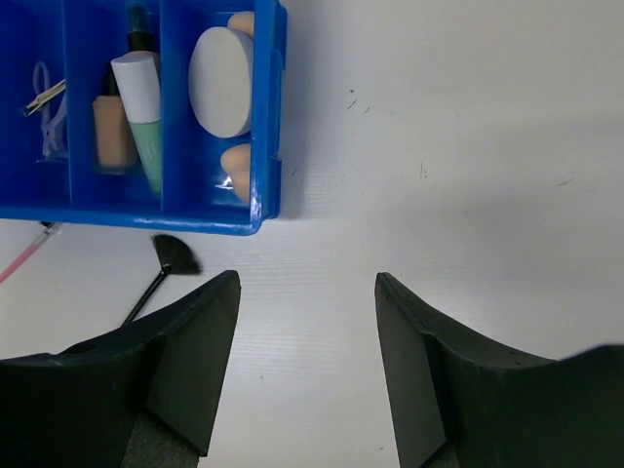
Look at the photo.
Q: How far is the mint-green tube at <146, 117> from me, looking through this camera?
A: 11.9in.
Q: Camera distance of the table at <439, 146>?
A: 13.3in.
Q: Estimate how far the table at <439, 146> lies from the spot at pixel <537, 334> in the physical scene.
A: 7.7in.
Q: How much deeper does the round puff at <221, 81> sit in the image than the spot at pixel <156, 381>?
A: 9.2in.
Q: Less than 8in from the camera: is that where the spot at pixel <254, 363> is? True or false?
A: False.
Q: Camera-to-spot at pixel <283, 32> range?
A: 12.6in.
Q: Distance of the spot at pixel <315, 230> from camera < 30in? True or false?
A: True.
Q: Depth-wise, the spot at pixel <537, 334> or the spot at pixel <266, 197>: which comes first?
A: The spot at pixel <266, 197>.
